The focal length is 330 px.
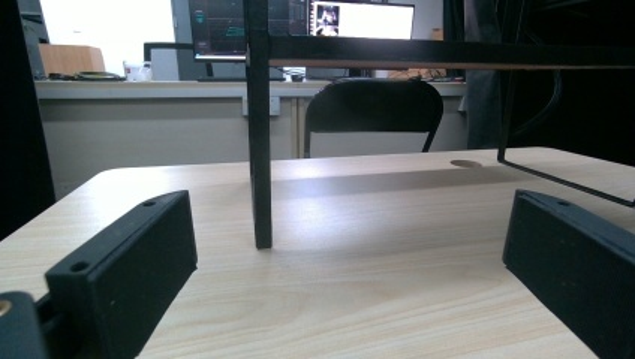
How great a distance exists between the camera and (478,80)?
148.6 cm

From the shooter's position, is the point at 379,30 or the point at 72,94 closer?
the point at 72,94

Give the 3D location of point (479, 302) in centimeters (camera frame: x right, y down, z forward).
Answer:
(11.3, 8.5, 22.5)

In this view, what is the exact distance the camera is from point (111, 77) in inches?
57.36

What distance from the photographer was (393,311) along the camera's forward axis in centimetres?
21.6

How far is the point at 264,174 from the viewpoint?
27.0cm

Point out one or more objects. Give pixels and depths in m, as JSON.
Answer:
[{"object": "black shelf rack", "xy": [259, 150], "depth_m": 0.262}]

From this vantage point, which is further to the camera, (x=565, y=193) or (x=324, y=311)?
(x=565, y=193)

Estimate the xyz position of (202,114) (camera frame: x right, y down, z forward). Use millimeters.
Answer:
(-517, -299, 1474)

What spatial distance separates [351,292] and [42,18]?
4386 millimetres

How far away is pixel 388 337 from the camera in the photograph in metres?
0.195

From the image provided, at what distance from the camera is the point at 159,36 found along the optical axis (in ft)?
10.849

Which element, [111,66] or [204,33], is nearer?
[204,33]

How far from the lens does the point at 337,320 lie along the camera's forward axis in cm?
20.8

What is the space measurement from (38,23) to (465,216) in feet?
14.571

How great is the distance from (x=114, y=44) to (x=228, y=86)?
2620 millimetres

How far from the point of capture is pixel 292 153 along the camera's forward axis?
164.1 cm

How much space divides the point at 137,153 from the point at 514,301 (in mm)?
1553
